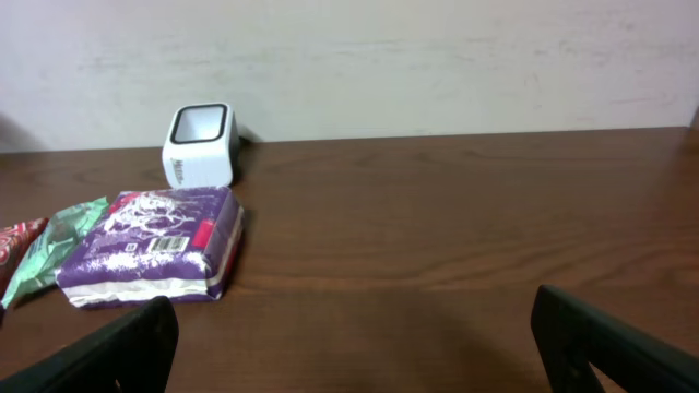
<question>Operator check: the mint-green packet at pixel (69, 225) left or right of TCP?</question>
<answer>left</answer>
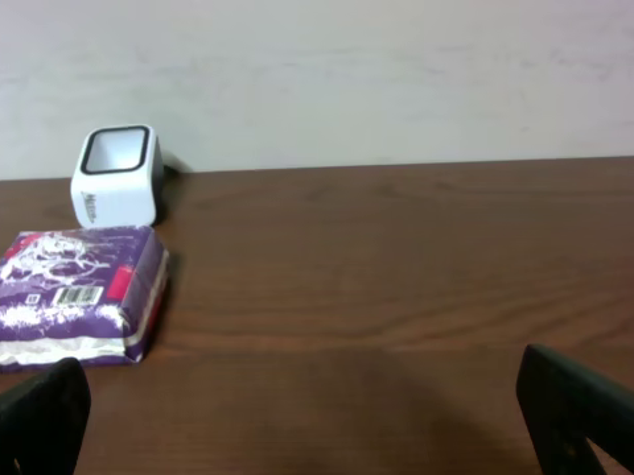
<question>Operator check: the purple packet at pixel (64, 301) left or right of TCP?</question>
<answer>left</answer>
